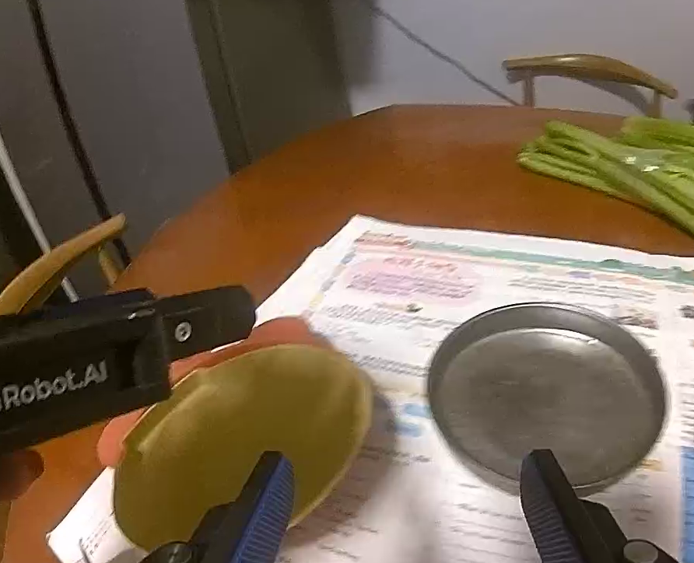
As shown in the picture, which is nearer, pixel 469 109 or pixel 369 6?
pixel 469 109

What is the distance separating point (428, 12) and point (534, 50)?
1.071 feet

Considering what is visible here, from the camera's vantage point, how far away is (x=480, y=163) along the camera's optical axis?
531 millimetres

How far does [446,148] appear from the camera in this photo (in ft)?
1.908

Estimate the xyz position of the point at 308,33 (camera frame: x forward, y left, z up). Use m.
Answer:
(1.200, 0.125, 0.692)

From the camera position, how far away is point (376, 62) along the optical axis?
138.3cm

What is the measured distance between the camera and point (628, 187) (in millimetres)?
401

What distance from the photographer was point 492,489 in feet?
0.704

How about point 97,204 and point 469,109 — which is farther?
point 97,204

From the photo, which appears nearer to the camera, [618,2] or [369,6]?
[618,2]

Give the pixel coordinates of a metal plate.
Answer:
(545,396)

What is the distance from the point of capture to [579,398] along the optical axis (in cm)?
24.8

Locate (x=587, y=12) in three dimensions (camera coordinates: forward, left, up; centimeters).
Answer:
(106.0, -63.3, 78.3)

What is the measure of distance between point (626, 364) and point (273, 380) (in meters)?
0.217

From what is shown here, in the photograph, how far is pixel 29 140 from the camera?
114.0 cm

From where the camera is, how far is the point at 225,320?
147mm

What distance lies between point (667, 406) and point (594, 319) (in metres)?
0.082

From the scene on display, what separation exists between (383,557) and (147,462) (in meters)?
0.143
